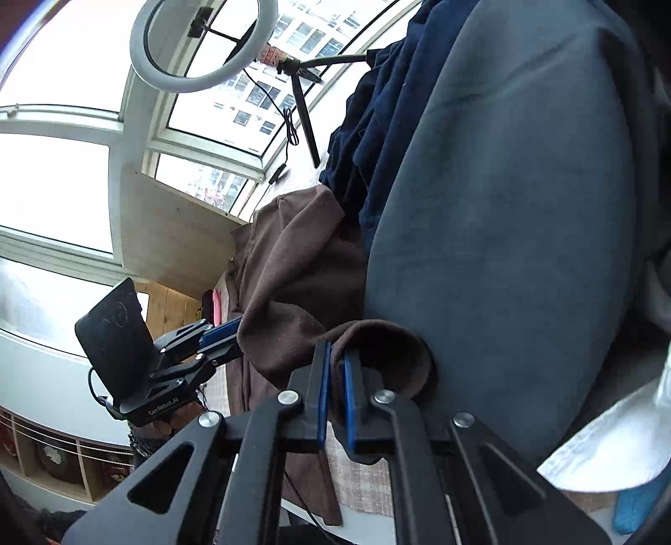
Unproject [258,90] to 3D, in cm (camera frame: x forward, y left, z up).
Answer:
(49.5, 19.4, 46.9)

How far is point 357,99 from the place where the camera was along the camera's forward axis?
22.2 centimetres

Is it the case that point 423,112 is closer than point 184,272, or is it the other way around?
point 423,112

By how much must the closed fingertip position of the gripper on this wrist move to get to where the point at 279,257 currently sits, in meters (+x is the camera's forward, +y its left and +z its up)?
(0.036, 0.039, 0.051)

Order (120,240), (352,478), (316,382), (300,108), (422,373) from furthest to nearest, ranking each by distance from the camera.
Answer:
(120,240)
(300,108)
(352,478)
(422,373)
(316,382)

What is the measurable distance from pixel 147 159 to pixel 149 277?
23.80 inches

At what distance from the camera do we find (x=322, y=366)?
9.8 centimetres

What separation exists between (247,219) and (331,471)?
0.670m

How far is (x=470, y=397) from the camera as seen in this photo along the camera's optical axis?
0.308 ft

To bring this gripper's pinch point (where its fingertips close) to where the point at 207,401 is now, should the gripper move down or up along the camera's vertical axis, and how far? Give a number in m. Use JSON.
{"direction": "down", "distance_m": 0.449}

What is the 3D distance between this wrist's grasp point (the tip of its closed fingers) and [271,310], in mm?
48

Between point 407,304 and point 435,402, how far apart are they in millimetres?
54

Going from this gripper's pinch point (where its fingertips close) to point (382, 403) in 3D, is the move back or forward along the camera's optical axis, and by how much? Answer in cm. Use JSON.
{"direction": "back", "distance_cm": 5.6}

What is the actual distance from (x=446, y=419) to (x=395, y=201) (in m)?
0.100

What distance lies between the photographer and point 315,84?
477 mm

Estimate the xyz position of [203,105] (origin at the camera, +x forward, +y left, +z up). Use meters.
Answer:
(0.486, 0.343, 0.448)

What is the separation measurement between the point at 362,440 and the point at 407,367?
6.4 cm

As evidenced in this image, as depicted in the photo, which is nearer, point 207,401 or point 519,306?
point 519,306

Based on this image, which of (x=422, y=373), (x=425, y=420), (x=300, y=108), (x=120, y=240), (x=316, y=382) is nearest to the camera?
(x=425, y=420)

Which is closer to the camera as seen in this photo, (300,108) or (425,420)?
(425,420)

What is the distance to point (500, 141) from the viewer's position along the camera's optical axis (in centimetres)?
6.7

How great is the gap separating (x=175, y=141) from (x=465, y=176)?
72.2 centimetres

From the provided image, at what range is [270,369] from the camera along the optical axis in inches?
5.22

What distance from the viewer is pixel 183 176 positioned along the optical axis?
2.115ft

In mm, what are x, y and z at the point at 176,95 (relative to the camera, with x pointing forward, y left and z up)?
(402, 379, 434)

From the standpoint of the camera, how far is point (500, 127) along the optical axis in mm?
65

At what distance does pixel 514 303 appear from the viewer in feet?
0.249
